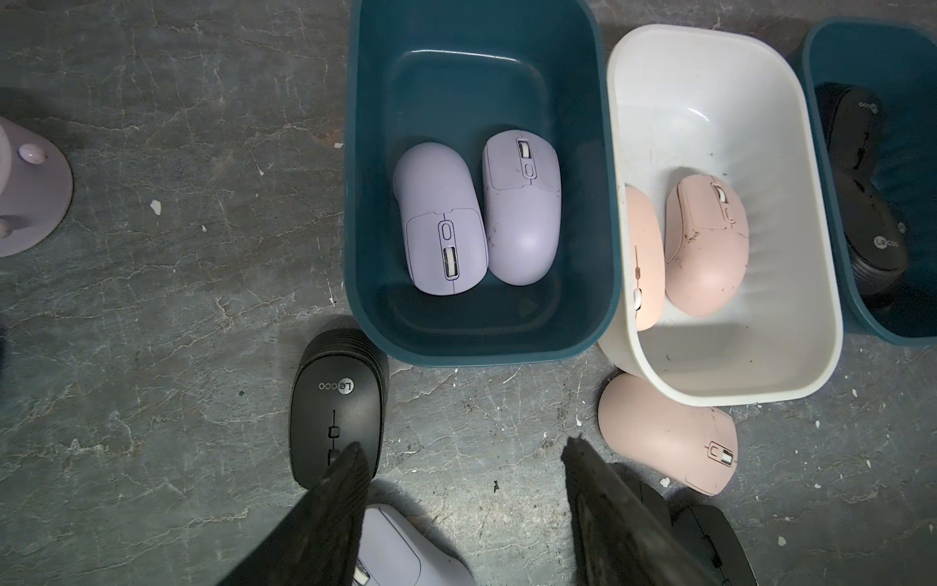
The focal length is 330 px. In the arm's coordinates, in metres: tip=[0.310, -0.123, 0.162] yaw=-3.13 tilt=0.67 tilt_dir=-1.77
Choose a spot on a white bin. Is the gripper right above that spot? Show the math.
White bin: pixel (707, 104)
Where the gripper would land: (434, 393)
Offset right in the image ≈ 0.235 m
Offset up in the image ≈ 0.224 m
Image right, in the arm's axes = (cos(yaw), sin(yaw)) = (cos(-3.13), sin(-3.13)) = (-1.000, -0.012)
Image up, in the arm's axes = (-sin(yaw), cos(yaw)) = (0.012, -1.000)
Move = offset right × image right + offset up × image up = 0.235 × (-1.000, -0.012) + 0.224 × (0.012, -1.000) = (-0.232, -0.227) m
New position = tip + move = (0.310, -0.123) + (-0.232, -0.227) = (0.078, -0.350) m
Distance to move = √((-0.232)² + (-0.227)²) = 0.325 m
Lined up (within 0.02 m)? 0.325 ≥ 0.02, so no
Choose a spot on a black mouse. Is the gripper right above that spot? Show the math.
Black mouse: pixel (339, 385)
Where the gripper would land: (434, 393)
Offset right in the image ≈ -0.061 m
Offset up in the image ≈ 0.010 m
Image right, in the arm's axes = (cos(yaw), sin(yaw)) = (cos(-3.13), sin(-3.13)) = (-1.000, -0.012)
Image up, in the arm's axes = (-sin(yaw), cos(yaw)) = (0.012, -1.000)
Move = offset right × image right + offset up × image up = -0.061 × (-1.000, -0.012) + 0.010 × (0.012, -1.000) = (0.061, -0.009) m
New position = tip + move = (0.310, -0.123) + (0.061, -0.009) = (0.371, -0.132) m
Distance to move = √(0.061² + (-0.009)²) = 0.062 m
Lined up (within 0.02 m)? 0.062 ≥ 0.02, so no
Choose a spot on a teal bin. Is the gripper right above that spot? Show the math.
Teal bin: pixel (460, 72)
Where the gripper would land: (434, 393)
Offset right in the image ≈ 0.018 m
Offset up in the image ≈ 0.241 m
Image right, in the arm's axes = (cos(yaw), sin(yaw)) = (cos(-3.13), sin(-3.13)) = (-1.000, -0.012)
Image up, in the arm's axes = (-sin(yaw), cos(yaw)) = (0.012, -1.000)
Move = offset right × image right + offset up × image up = 0.018 × (-1.000, -0.012) + 0.241 × (0.012, -1.000) = (-0.015, -0.241) m
New position = tip + move = (0.310, -0.123) + (-0.015, -0.241) = (0.295, -0.364) m
Distance to move = √((-0.015)² + (-0.241)²) = 0.241 m
Lined up (within 0.02 m)? 0.241 ≥ 0.02, so no
